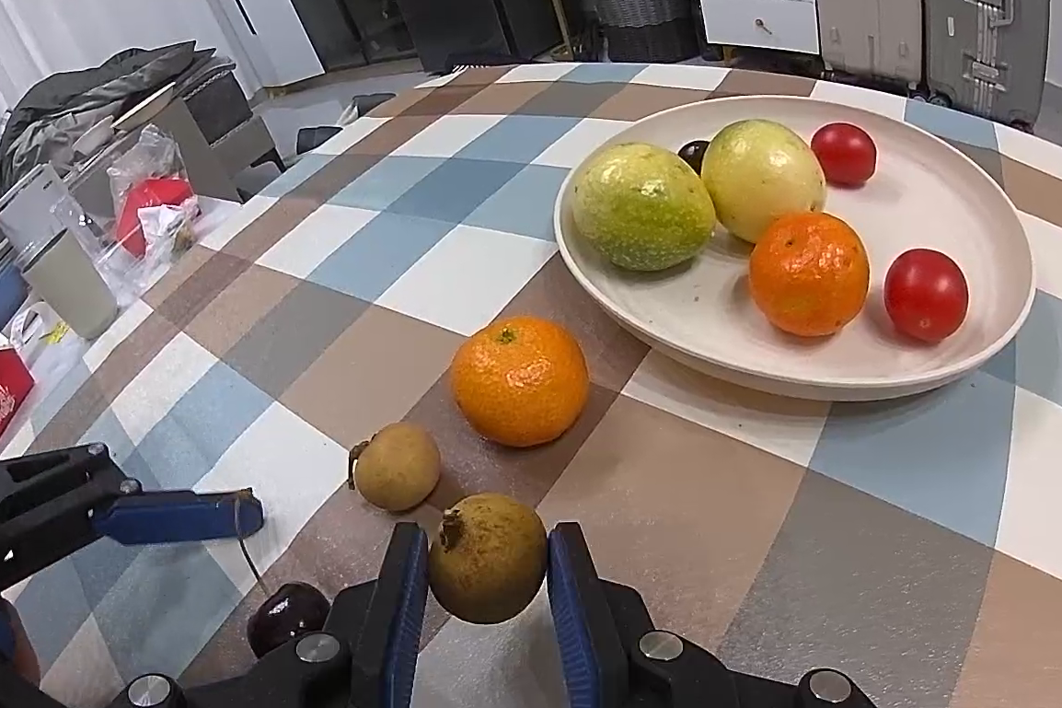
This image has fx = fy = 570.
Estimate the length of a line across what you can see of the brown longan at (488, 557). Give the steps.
Actual size ≈ 2.9 cm
Opposite edges: (488, 493), (488, 623)
Size in the image = 623 - 493 = 130 px
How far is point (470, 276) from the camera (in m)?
0.25
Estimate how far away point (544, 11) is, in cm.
167.3
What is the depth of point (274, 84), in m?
2.86
